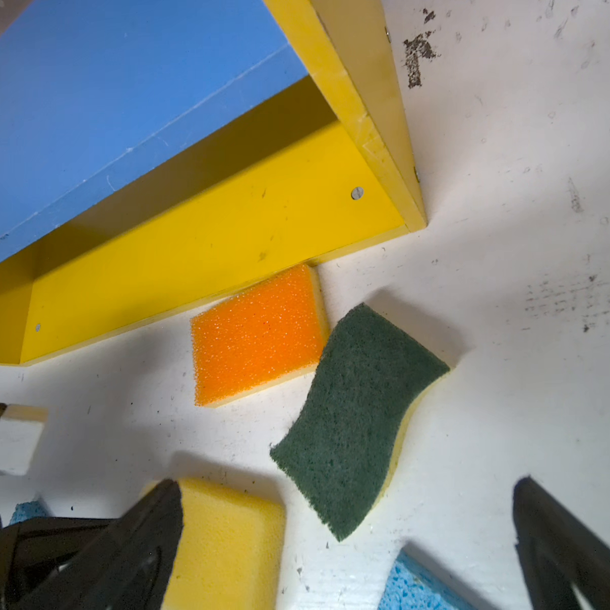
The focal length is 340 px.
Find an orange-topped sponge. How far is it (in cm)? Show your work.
Position in the image: (259, 337)
Opposite edges: (239, 295), (272, 384)
Size in the image = √((272 − 239)² + (384 − 295)²) = 95 px
Actual size ≈ 7.1 cm
Distance = focal length × actual size / size in the image = 340 × 7.1 / 95 = 25.4 cm
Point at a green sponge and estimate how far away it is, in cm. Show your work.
Position in the image: (337, 452)
Opposite edges: (309, 502), (401, 330)
Size in the image = √((401 − 309)² + (502 − 330)²) = 195 px
Actual size ≈ 11.0 cm
Distance = focal length × actual size / size in the image = 340 × 11.0 / 195 = 19.2 cm
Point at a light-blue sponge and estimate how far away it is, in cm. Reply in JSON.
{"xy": [415, 589], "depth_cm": 17.5}
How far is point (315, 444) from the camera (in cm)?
20.9
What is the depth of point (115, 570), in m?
0.07
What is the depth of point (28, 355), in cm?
40.9
